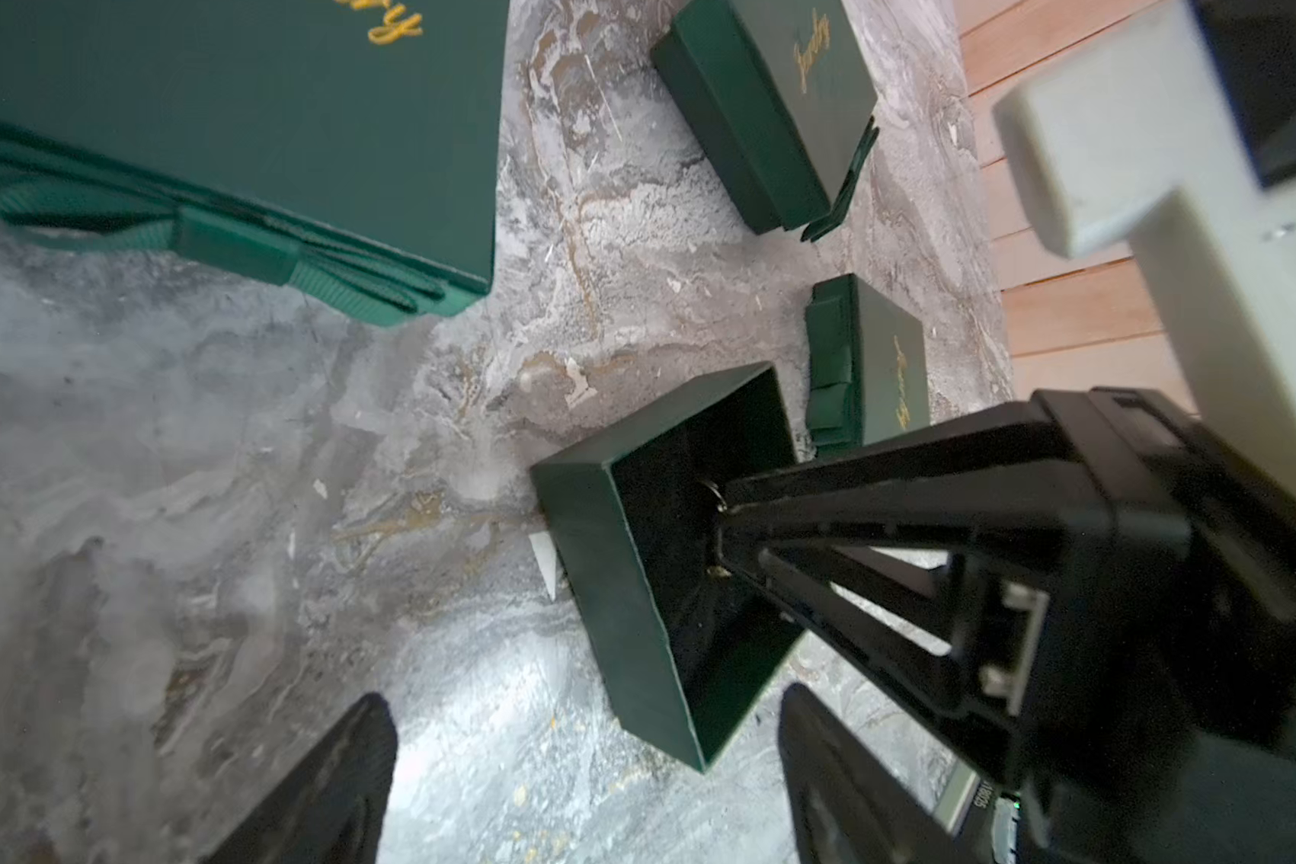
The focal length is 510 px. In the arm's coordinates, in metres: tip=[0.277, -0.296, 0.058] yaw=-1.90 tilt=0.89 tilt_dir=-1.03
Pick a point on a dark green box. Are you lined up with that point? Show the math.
Dark green box: at (210, 107)
Going straight down, the gripper lands at: (479, 660)
Error right in the image: about -0.065 m
Error up in the image: about 0.089 m
Image right, in the arm's axes = (cos(yaw), sin(yaw)) = (cos(-1.90), sin(-1.90)) = (-0.323, -0.946)
Image up, in the arm's axes = (-sin(yaw), cos(yaw)) = (0.946, -0.323)
Move = error right * image right + error up * image up = -0.065 * (-0.323, -0.946) + 0.089 * (0.946, -0.323) = (0.105, 0.033) m
Target = tip + move = (0.277, -0.296) + (0.105, 0.033) = (0.382, -0.263) m
Length of the move = sqrt(0.105^2 + 0.033^2) = 0.110 m
Lined up (within 0.02 m)? 0.110 >= 0.02, so no
